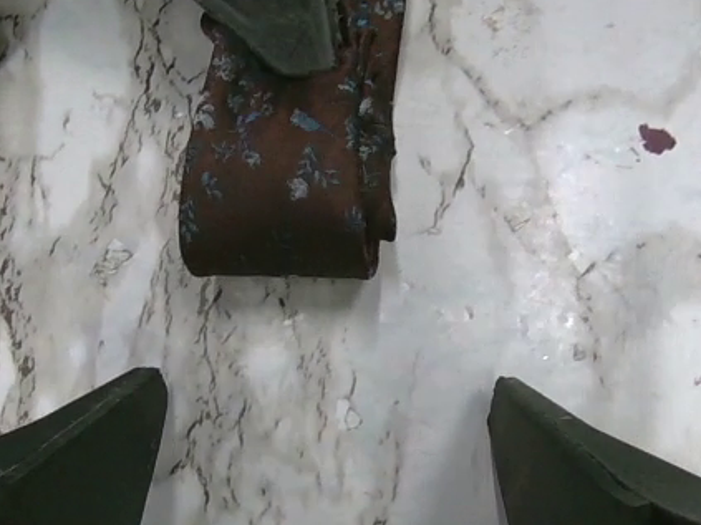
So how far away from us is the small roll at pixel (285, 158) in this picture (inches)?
Approximately 5.2in

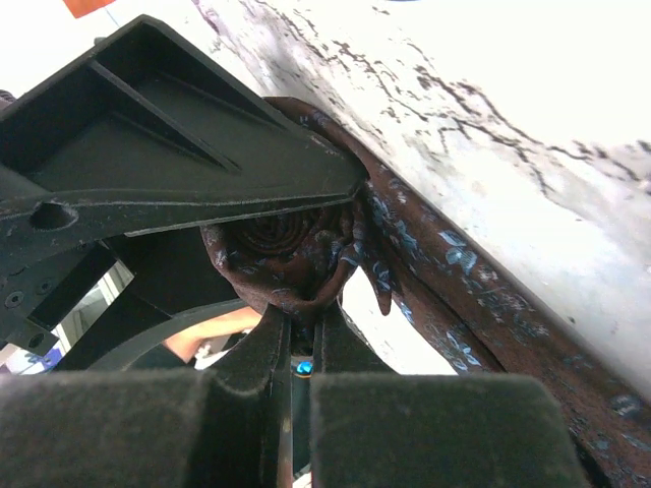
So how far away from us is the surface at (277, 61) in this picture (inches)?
Approximately 5.4in

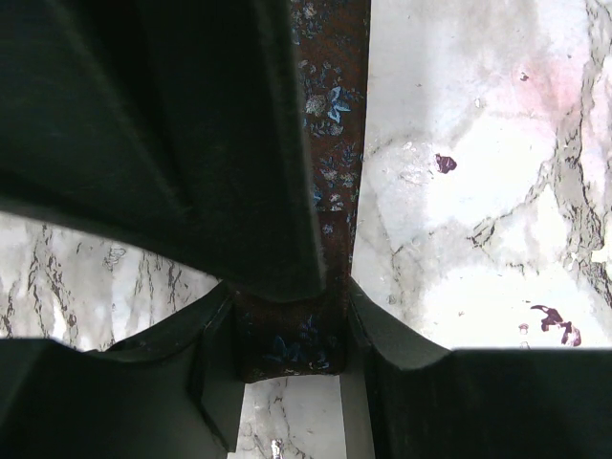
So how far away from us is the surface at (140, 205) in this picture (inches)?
Approximately 2.5in

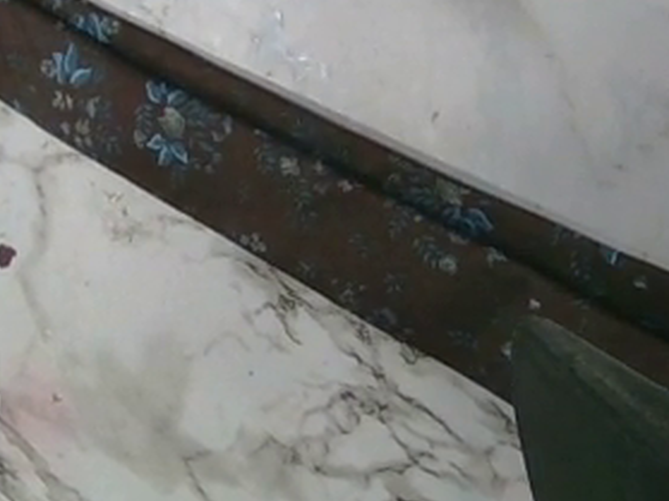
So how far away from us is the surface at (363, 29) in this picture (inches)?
Approximately 9.1in

